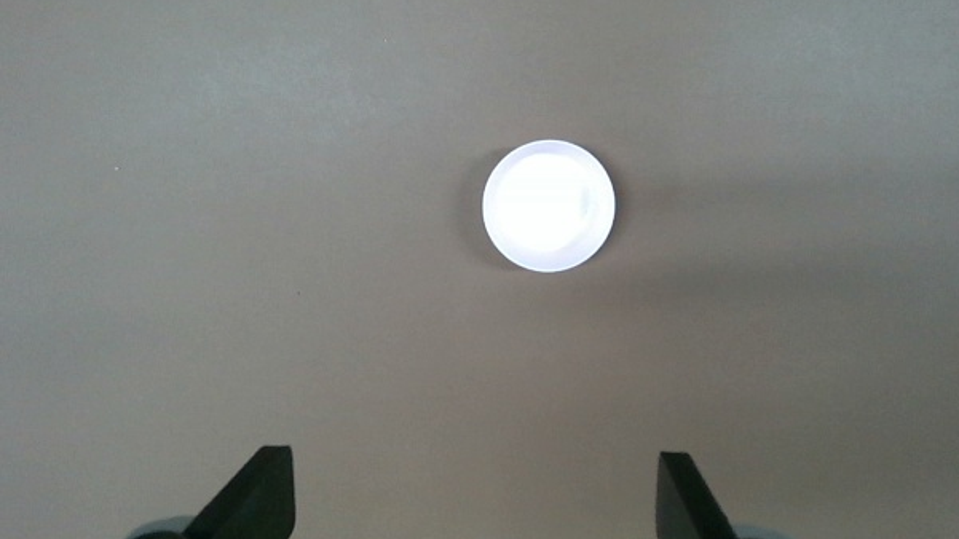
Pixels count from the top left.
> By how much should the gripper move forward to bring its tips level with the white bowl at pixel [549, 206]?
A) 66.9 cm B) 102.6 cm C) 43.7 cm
C
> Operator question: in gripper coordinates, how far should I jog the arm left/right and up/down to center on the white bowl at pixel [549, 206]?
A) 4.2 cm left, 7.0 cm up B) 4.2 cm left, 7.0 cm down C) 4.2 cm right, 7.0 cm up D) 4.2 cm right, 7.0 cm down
C
